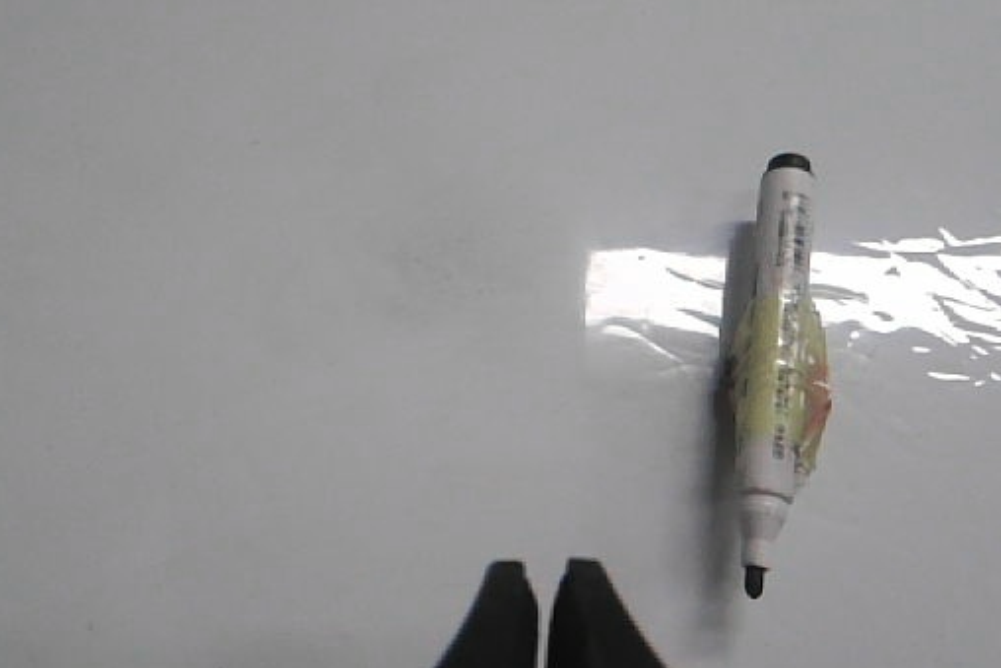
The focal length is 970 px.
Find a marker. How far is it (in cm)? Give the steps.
Pixel: (777, 359)
Opposite edges: (731, 378), (825, 372)
Apparent span = √((825 - 731)² + (378 - 372)²) = 94 px
Real span ≈ 2.7 cm
Depth = focal length × real span / apparent span = 970 × 2.7 / 94 = 27.9 cm
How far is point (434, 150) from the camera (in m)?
0.311
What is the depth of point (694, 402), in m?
0.283
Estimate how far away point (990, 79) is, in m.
0.337
